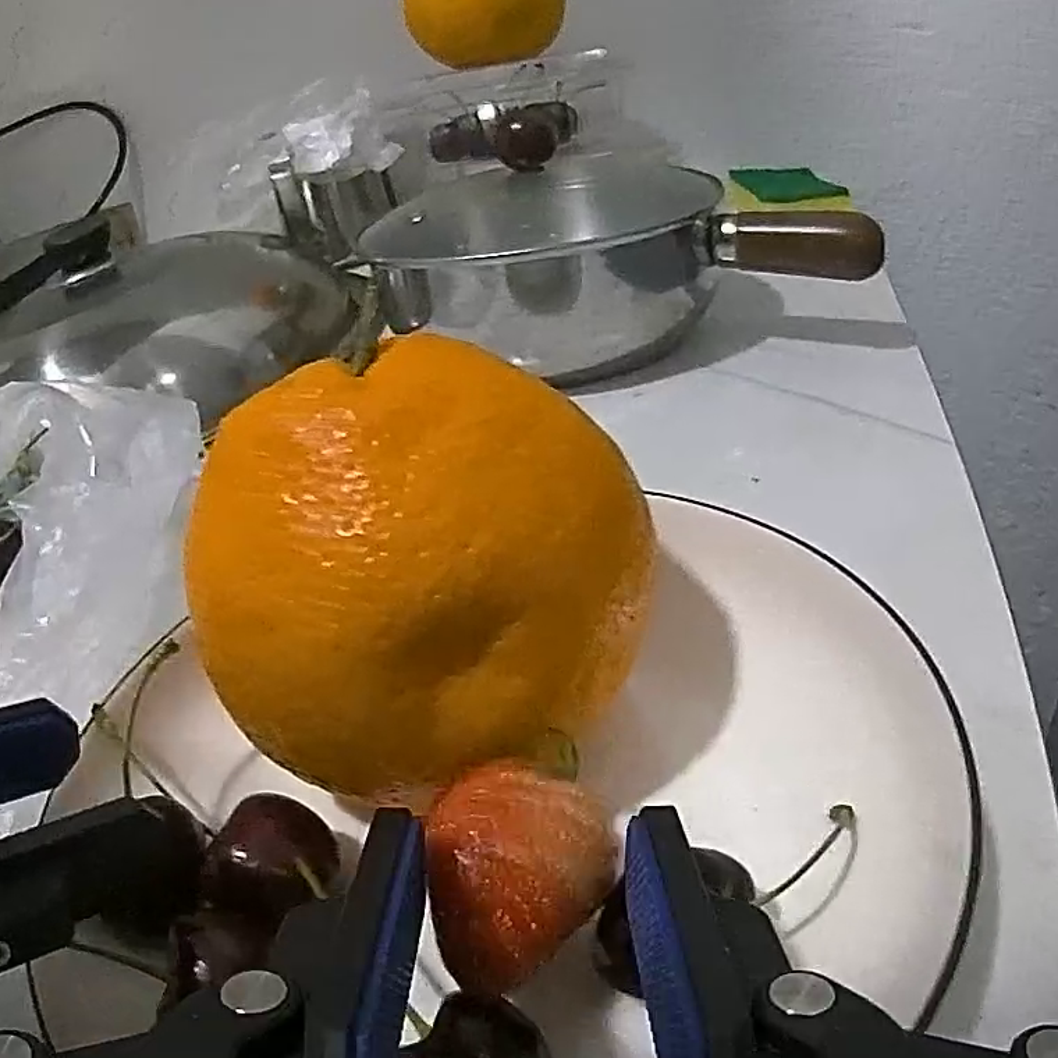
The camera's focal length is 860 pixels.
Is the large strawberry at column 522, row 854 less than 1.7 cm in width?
No
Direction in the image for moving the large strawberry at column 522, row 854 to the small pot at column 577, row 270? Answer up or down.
up
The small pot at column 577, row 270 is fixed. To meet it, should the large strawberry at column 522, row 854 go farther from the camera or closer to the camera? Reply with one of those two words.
farther
